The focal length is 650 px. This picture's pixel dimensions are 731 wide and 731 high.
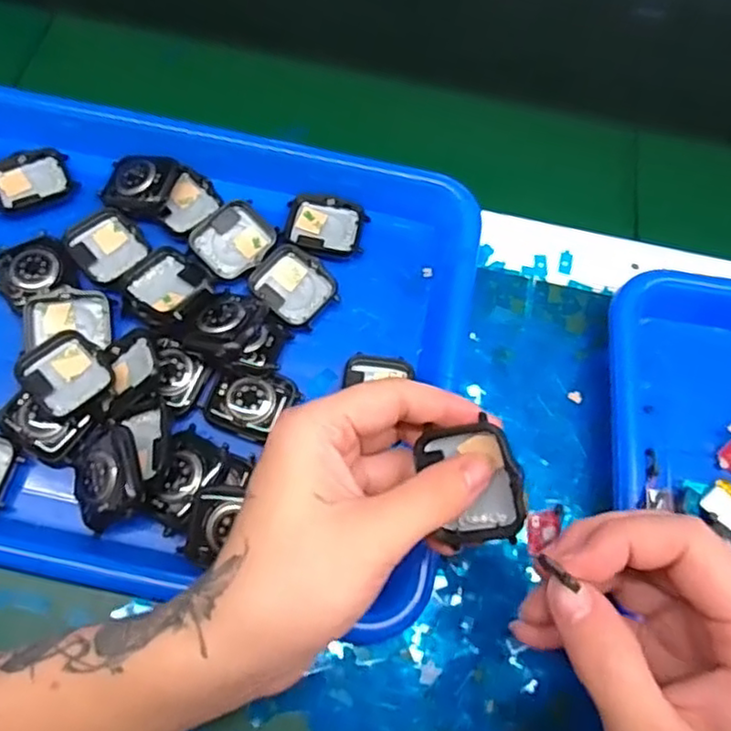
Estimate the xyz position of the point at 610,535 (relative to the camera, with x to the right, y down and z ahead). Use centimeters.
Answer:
(8.1, 5.6, 22.1)

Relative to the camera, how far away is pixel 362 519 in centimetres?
22.9

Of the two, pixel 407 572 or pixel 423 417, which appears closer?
pixel 423 417

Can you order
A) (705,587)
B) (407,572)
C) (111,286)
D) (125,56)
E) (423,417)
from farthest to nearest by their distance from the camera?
(125,56) → (111,286) → (407,572) → (423,417) → (705,587)

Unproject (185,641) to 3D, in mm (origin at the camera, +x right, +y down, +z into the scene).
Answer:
(-59, 90, 217)

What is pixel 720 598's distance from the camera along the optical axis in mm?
210

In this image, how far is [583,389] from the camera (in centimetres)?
36.3

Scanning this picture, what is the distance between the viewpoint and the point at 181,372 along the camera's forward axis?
33.6 cm

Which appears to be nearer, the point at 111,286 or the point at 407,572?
the point at 407,572

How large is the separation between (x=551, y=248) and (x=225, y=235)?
0.195 m

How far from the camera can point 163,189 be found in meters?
0.358

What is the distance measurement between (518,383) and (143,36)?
5.351ft

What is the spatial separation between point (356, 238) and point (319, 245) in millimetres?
22

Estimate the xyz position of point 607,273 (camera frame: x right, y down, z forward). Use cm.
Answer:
(14.4, -5.6, 39.4)

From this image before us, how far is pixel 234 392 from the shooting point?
1.090ft

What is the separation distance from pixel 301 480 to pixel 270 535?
0.071ft

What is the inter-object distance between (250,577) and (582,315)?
250 mm

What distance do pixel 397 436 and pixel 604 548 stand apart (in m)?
0.090

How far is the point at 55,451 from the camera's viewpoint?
1.038 feet

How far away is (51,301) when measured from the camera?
0.339m

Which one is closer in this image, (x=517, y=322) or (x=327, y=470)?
(x=327, y=470)

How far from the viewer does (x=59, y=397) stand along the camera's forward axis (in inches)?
12.54

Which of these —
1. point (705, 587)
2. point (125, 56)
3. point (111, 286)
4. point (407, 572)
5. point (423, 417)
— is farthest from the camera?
point (125, 56)
